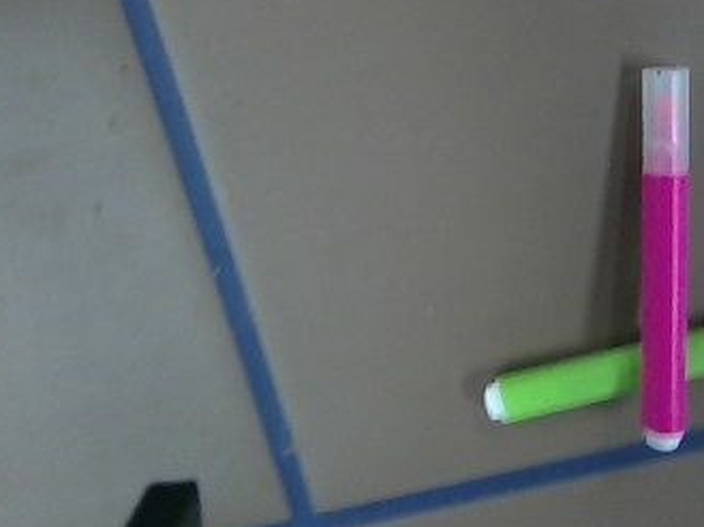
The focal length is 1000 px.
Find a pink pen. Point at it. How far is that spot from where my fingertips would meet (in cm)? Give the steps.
Where the fingertips would meet: at (497, 498), depth ≈ 16.0 cm
Pink pen: at (664, 268), depth ≈ 34.0 cm
Forward = object depth - fingertip depth = 34.0 - 16.0 = 18.0 cm
Right of the fingertips ≈ 7.0 cm
Down from the fingertips ≈ -1.3 cm
Distance = √(forward² + right² + down²) = √(18.0² + 7.0² + (-1.3)²) = 19.4 cm
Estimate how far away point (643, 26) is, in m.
0.340
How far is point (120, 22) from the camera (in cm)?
34.1
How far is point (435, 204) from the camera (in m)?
0.358
